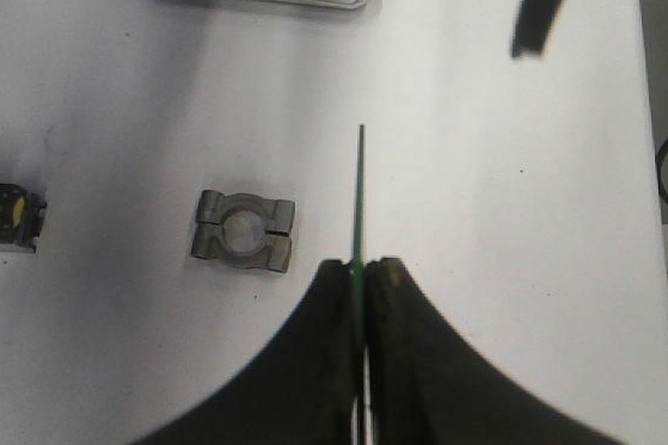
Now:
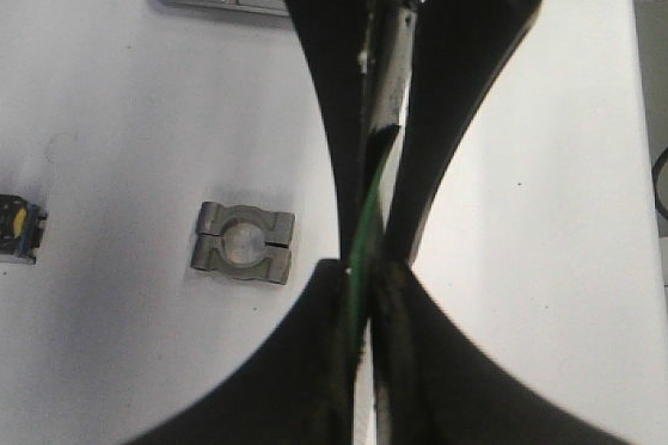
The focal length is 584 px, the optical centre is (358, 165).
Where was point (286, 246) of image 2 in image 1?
[286, 234]
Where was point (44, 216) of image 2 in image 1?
[44, 205]
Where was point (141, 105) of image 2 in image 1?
[140, 93]
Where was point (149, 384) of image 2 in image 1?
[151, 373]
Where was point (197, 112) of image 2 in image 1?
[197, 100]
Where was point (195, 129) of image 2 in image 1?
[194, 117]
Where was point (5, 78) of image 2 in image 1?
[2, 66]
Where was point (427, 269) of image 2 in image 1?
[428, 257]
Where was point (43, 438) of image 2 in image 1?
[45, 427]
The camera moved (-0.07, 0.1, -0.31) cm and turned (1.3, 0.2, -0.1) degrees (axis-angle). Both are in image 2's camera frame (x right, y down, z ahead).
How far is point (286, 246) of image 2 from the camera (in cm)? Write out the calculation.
Same point in image 1: (286, 234)
Lens distortion: small
With the camera's turn undone = (286, 234) rotated by (-1.3, -0.2, 0.1) degrees = (284, 247)
Disparity in x = 284 - 286 = -2 px, too small to triangulate
Estimated depth ≈ 32.0 cm
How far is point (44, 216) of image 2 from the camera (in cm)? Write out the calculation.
Same point in image 1: (44, 205)
Lens distortion: small
With the camera's turn undone = (44, 205) rotated by (-1.3, -0.2, 0.1) degrees = (41, 218)
Disparity in x = 41 - 44 = -3 px, too small to triangulate
Estimated depth ≈ 32.8 cm
